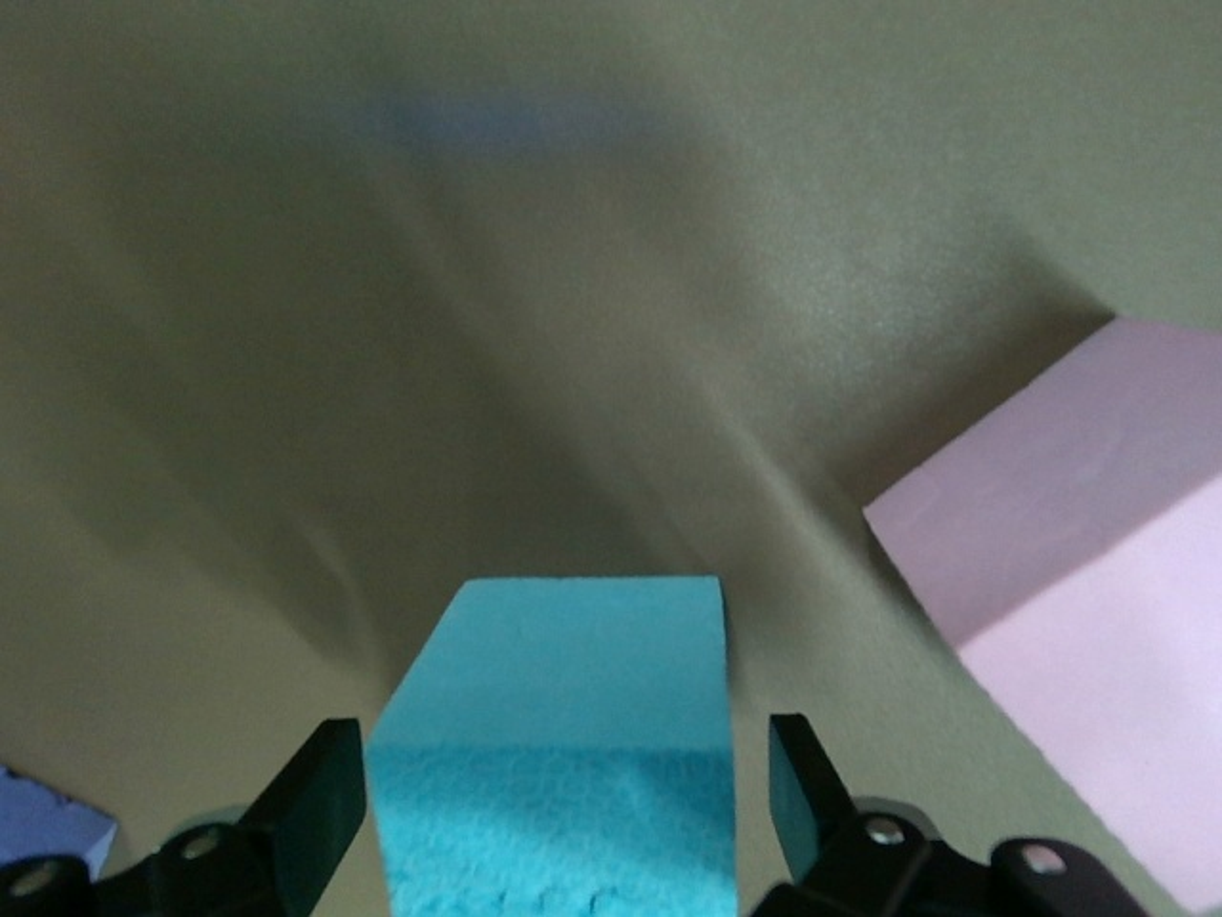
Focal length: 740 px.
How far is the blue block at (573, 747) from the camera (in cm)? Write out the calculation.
True size ≈ 5.6 cm
Endpoints: (367, 750), (730, 746)
Size in pixels = sqrt((730 - 367)^2 + (750 - 746)^2) = 363 px
Distance = focal length * true size / size in pixels = 740 * 5.6 / 363 = 11.4 cm
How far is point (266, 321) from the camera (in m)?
0.160
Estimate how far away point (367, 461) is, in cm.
16.6
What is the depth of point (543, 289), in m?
0.152
